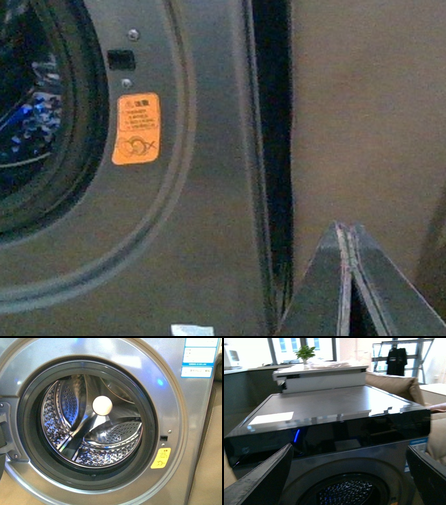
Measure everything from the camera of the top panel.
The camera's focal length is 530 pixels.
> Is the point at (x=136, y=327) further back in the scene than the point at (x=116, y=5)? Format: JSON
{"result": true}
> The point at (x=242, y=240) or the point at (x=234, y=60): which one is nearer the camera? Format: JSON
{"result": "point at (x=234, y=60)"}
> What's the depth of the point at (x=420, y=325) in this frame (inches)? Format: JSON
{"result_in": 2.8}
